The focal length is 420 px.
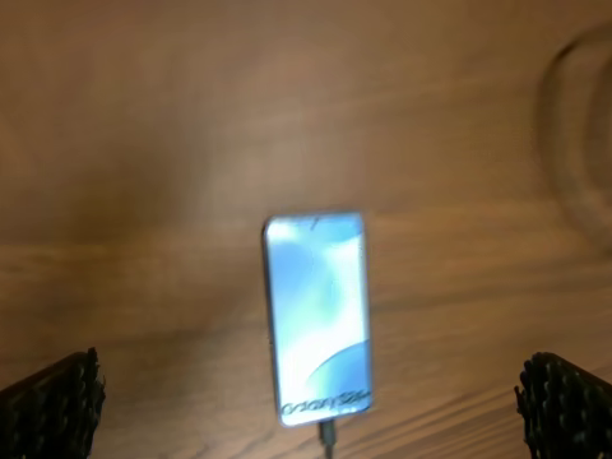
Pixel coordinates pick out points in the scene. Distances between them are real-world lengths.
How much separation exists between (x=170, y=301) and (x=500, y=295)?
27.8 cm

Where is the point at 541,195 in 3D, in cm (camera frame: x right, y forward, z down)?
(21.0, 37.1, -3.0)

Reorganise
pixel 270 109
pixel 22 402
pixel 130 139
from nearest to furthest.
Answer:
pixel 22 402 → pixel 130 139 → pixel 270 109

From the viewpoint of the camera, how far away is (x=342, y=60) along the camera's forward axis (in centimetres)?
31.9

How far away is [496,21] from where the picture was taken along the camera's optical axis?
13.79 inches

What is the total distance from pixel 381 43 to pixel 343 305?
0.679 ft

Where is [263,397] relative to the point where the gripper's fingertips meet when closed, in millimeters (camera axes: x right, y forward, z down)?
(-30, 222, 95)

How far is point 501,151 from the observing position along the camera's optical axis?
35.8cm

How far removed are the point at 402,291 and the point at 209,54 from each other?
0.770 ft

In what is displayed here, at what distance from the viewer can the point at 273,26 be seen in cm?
30.4

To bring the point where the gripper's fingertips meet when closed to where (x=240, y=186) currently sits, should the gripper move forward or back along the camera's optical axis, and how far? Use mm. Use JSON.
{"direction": "forward", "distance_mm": 209}

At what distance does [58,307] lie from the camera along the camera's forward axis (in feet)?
0.912

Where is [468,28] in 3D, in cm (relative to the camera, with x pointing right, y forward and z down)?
(13.5, 34.4, -16.7)

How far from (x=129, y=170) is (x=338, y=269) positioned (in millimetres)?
167

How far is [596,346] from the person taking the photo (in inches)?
15.62

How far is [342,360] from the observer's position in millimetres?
322

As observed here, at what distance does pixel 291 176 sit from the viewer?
0.314 m

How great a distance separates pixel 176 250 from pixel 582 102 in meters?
0.375

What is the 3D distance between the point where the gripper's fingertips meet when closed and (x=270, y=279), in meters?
0.215

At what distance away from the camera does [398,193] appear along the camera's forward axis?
33.6cm

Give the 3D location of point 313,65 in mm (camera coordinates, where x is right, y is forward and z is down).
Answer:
(5, 313, -124)

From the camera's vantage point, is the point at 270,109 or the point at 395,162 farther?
the point at 395,162

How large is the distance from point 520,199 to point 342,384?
0.729 feet

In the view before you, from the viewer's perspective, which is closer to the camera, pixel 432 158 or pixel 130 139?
pixel 130 139

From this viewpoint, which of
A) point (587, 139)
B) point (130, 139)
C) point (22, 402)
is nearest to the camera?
point (22, 402)

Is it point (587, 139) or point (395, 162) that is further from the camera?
point (587, 139)

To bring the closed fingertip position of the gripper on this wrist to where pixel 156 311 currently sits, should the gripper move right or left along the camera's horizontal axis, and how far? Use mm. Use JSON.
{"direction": "left", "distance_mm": 105}
